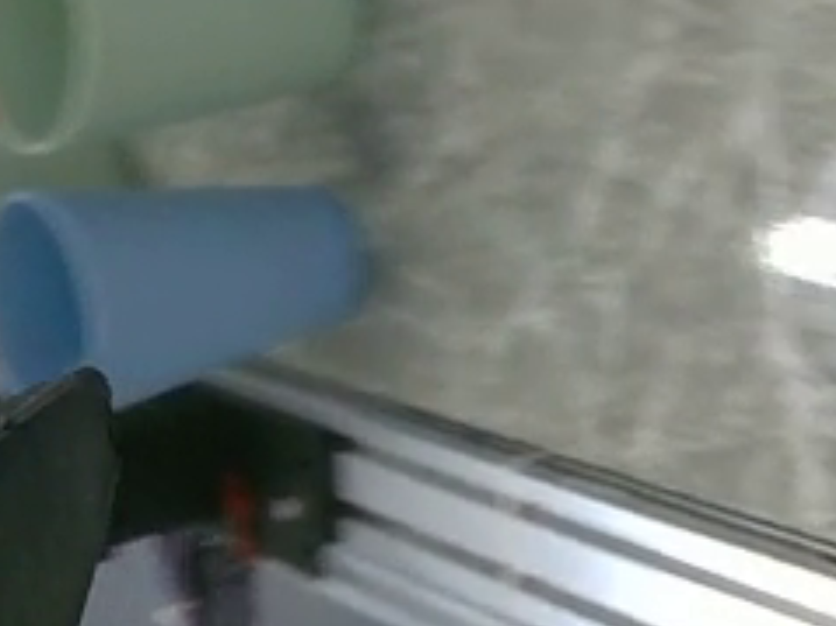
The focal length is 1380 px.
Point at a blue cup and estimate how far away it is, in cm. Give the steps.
Position in the image: (152, 292)
Opposite edges: (173, 194), (177, 386)
Size in the image = sqrt((177 - 173)^2 + (386 - 194)^2) = 192 px
Real size: about 7.1 cm
Depth = focal length * real size / size in the image = 1380 * 7.1 / 192 = 51.0 cm
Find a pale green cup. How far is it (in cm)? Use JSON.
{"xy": [106, 22], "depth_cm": 44.8}
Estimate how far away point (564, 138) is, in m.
0.482
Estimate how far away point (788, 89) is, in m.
0.417
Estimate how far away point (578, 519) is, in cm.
50.2
